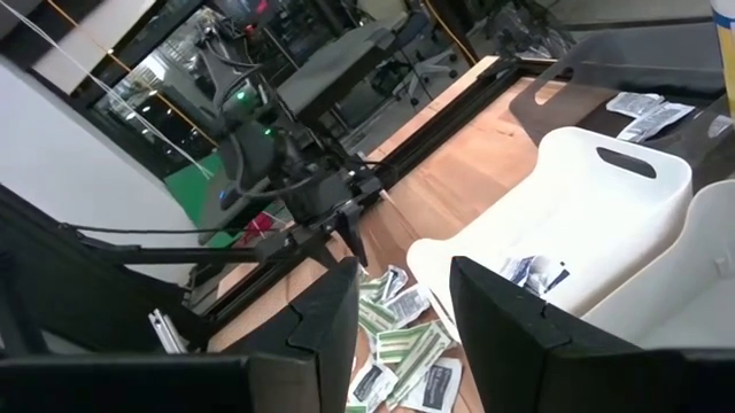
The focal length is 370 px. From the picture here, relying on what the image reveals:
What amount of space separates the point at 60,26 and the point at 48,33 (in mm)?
99

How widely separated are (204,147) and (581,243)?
3652mm

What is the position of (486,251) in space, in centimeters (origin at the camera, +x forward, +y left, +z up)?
(37.6, -11.4, -4.6)

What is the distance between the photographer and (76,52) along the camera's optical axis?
9.477ft

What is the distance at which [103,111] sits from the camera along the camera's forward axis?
10.321ft

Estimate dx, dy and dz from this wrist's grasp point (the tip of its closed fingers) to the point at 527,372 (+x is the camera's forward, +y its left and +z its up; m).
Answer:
(-0.045, -0.016, -0.010)

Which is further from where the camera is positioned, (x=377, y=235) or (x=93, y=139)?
(x=93, y=139)

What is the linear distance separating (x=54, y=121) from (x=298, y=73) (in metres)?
2.863

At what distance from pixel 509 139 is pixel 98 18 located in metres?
3.557

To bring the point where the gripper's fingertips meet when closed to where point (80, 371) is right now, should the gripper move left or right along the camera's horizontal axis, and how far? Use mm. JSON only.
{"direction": "left", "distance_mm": 38}

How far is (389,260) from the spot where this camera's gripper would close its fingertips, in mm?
395

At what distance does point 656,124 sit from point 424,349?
32.1 centimetres

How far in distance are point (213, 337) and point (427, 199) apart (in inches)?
17.92

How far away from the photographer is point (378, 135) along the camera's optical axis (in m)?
3.272

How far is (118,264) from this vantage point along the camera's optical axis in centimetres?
57.6

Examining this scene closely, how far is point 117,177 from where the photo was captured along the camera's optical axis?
3.171m

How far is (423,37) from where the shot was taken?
3.349m

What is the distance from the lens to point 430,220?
0.508 meters

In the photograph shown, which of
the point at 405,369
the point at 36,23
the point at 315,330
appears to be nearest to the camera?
the point at 315,330

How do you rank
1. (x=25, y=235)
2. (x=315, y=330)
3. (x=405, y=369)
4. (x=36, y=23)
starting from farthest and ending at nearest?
(x=36, y=23)
(x=25, y=235)
(x=405, y=369)
(x=315, y=330)

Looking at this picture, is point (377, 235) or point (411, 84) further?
point (411, 84)

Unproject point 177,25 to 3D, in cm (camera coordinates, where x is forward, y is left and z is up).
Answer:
(300.8, 161.1, 148.0)

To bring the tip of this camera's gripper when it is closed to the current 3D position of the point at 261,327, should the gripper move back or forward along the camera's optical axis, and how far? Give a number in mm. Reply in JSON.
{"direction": "back", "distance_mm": 45}

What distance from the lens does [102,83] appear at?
3.028 meters

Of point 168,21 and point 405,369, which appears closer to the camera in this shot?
point 405,369

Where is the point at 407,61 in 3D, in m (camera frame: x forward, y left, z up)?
(3.505, -0.311, 1.374)

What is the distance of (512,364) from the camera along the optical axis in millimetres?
69
